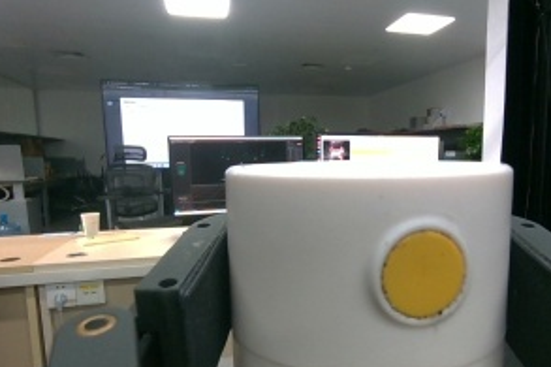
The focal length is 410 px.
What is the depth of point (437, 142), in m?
2.172
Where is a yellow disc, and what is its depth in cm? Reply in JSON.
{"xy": [424, 268], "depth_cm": 6.0}
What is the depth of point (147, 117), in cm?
388.7
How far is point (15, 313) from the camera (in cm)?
108.4
